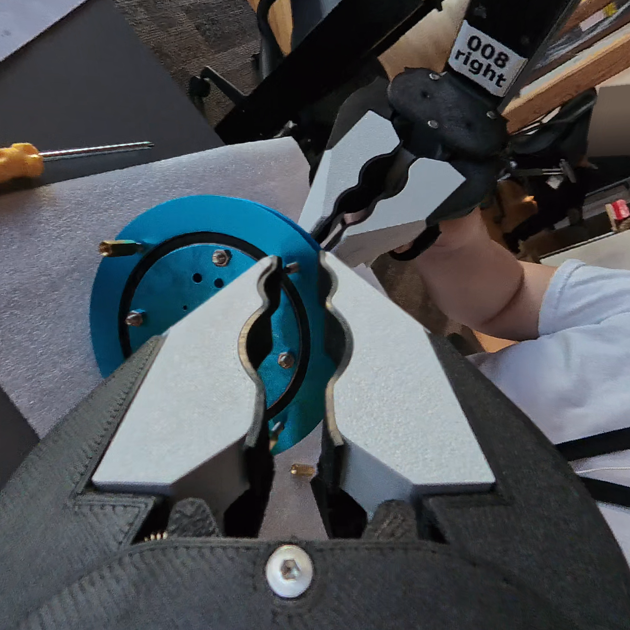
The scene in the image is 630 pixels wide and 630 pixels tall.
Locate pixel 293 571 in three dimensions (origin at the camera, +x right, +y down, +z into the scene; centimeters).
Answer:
(-0.3, 3.4, 5.4)

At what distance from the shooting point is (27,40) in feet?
0.694

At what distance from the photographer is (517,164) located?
328.1 cm

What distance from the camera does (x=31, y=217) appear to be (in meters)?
0.188

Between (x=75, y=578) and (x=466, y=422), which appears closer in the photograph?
(x=75, y=578)

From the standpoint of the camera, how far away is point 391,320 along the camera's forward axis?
101 mm

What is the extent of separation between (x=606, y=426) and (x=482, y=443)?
39.5 centimetres

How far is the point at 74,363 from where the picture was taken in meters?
0.185

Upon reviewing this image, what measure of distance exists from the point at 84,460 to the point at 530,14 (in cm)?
24.0

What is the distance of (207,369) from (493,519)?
5.8 centimetres

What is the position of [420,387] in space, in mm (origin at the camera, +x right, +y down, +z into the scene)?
(21, 14, 82)

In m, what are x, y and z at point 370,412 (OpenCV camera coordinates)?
(0.010, 0.018, 0.077)

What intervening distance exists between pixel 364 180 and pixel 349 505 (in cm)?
19.7

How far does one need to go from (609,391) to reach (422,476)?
41.0 centimetres

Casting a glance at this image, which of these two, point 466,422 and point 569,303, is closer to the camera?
point 466,422

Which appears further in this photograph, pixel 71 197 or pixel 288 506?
pixel 288 506

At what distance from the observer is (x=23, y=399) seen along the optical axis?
0.168 metres

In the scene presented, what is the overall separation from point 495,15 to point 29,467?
249 mm

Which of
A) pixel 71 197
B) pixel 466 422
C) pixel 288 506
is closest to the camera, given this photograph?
pixel 466 422

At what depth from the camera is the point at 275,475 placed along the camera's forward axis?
0.250 meters

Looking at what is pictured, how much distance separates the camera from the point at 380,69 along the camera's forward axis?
130.6 centimetres

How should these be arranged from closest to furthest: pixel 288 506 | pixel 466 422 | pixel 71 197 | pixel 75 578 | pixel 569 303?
pixel 75 578, pixel 466 422, pixel 71 197, pixel 288 506, pixel 569 303

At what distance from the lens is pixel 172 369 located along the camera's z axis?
0.281ft
